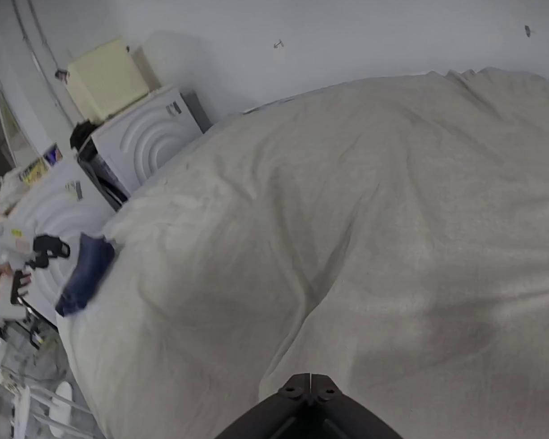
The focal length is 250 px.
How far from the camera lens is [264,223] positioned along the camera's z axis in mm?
317

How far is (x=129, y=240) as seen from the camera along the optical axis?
542 millimetres

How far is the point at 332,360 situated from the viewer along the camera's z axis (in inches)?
6.00

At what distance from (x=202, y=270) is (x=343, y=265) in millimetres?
178

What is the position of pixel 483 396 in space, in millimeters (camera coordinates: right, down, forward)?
(121, 99, 87)

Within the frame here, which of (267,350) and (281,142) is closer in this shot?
(267,350)

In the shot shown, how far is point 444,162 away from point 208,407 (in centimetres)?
35.9

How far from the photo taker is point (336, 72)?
0.933m

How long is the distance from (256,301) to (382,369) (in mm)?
129

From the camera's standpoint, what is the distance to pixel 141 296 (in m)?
0.334

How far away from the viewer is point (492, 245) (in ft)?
0.510

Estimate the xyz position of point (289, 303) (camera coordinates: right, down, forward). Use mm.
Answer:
(12, 71, 207)

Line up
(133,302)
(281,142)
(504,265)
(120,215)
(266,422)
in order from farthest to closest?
(120,215) → (281,142) → (133,302) → (504,265) → (266,422)

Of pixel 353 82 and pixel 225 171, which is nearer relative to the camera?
pixel 225 171

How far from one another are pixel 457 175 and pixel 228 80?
1297 millimetres

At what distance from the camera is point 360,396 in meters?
0.125

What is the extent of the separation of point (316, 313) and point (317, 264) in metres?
0.052

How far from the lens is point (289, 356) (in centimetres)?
17.0

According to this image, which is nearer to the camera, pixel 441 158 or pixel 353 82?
pixel 441 158

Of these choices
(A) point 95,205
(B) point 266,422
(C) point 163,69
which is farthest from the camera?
(C) point 163,69

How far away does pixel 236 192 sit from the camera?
0.426m

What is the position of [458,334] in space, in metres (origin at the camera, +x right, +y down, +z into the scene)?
(0.119, 0.071, 0.124)

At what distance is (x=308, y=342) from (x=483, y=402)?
13.0 centimetres
